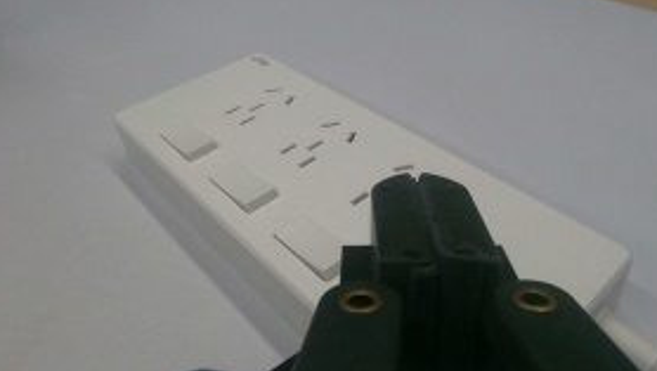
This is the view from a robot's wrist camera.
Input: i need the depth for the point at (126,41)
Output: 37.6 centimetres
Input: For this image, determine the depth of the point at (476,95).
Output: 28.3 centimetres
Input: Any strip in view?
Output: yes
